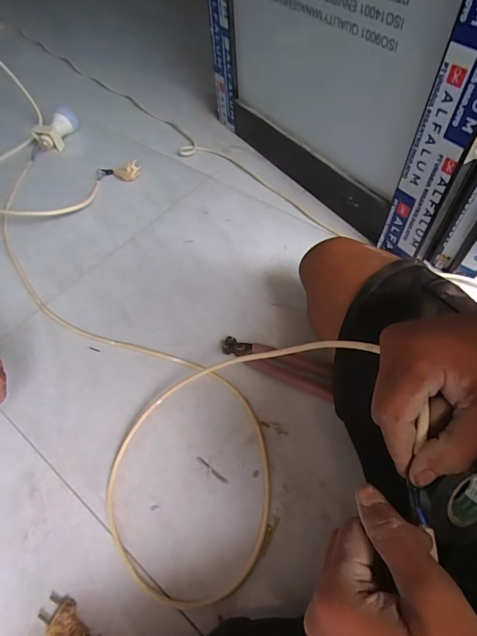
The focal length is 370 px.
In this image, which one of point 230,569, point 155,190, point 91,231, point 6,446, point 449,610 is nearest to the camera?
point 449,610

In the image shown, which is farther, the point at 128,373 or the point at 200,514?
the point at 128,373

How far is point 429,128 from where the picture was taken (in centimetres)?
49.4

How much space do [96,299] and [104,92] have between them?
0.765 meters

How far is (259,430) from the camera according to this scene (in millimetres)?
521

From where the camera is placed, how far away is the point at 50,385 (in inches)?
22.31

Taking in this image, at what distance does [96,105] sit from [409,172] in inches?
34.08

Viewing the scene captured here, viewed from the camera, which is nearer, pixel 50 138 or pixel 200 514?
pixel 200 514

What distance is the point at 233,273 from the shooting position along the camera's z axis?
2.269 feet

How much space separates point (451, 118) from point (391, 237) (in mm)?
214

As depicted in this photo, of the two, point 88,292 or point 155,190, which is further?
point 155,190

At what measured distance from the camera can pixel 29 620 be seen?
0.414 meters

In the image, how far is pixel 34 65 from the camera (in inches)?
48.32

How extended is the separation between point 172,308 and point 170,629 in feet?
1.417

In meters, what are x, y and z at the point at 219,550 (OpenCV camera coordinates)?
(-0.022, 0.274, 0.441)

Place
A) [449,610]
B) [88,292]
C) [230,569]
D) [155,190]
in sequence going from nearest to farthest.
[449,610], [230,569], [88,292], [155,190]

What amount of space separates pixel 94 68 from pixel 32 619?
1490mm

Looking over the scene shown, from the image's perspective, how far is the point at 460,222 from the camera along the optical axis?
1.922 feet

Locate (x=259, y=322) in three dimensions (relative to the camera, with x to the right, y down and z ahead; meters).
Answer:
(0.035, 0.007, 0.621)

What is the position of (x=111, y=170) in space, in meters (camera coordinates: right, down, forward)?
(-0.296, -0.342, 0.871)

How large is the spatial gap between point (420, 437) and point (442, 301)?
8.96 inches

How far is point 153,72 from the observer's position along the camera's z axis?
1.249 meters

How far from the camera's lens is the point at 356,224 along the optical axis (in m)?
0.718
